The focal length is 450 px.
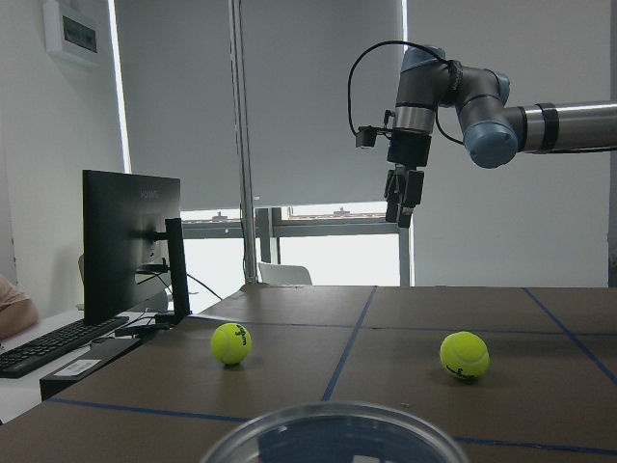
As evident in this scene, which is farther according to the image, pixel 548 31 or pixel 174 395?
pixel 548 31

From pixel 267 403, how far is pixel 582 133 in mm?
637

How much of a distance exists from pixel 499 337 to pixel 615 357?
0.182m

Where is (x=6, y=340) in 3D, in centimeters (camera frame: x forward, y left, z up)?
(128.3, 87.1, -30.7)

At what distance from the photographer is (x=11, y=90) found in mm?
2008

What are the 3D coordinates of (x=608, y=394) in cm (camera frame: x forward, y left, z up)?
(59.2, -40.0, -21.5)

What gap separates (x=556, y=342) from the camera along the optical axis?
792mm

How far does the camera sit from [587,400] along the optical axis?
58.0cm

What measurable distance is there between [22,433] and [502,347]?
2.407 ft

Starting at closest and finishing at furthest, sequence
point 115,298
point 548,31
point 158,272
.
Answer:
point 115,298, point 158,272, point 548,31

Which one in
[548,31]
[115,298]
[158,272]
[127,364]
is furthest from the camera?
[548,31]

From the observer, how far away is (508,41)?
222.4cm

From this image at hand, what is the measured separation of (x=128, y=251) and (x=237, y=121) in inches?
21.32

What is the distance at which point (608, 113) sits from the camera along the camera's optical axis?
70.5 cm

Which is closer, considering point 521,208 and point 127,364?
point 127,364

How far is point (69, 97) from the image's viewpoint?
7.736 feet

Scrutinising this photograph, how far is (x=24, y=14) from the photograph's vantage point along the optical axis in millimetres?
2077

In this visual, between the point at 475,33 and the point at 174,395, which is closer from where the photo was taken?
the point at 174,395

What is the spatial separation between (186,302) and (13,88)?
1575mm

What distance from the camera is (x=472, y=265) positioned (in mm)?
2354

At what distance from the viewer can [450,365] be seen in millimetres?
650

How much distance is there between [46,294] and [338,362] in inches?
76.64

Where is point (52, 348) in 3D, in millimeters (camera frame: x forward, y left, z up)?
(1128, 647, -291)
